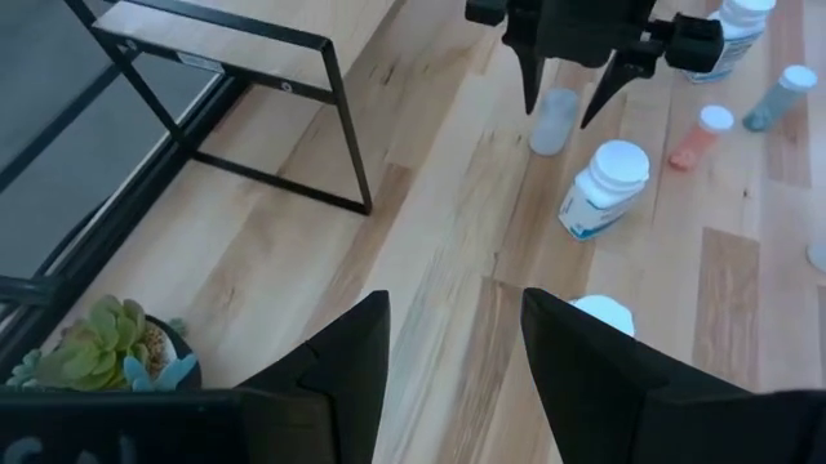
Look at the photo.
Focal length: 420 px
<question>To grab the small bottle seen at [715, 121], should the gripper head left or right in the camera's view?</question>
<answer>Right.</answer>
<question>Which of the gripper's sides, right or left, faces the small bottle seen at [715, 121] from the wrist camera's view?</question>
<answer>Right.</answer>
